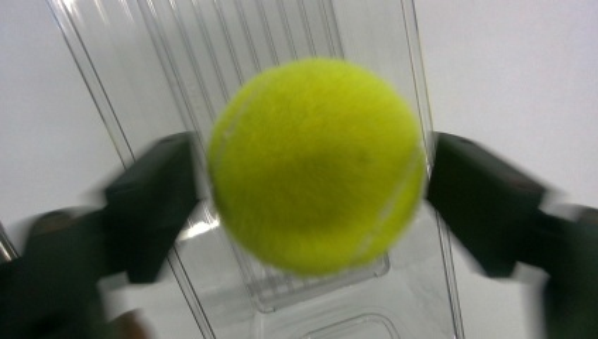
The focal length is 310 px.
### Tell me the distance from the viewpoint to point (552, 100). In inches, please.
about 7.5 inches

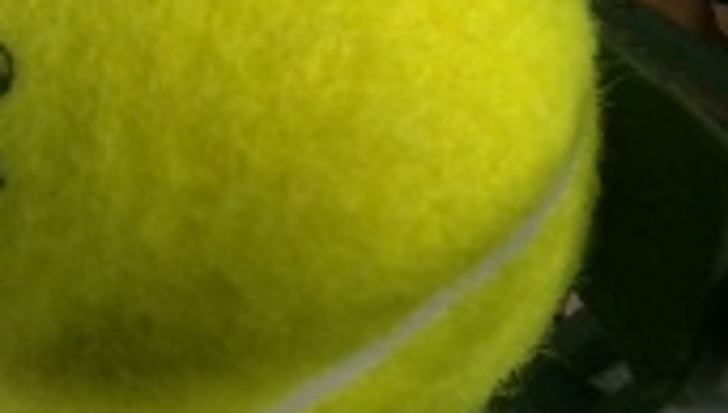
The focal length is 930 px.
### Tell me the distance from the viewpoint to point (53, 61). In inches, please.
about 2.5 inches

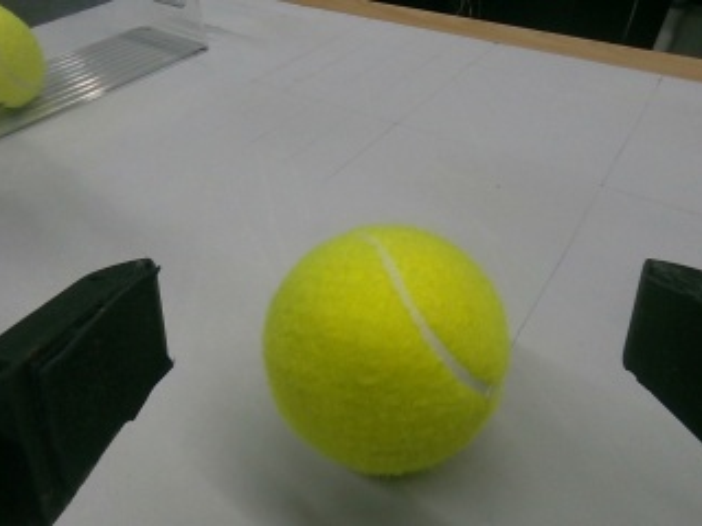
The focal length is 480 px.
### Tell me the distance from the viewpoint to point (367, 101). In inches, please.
about 12.2 inches

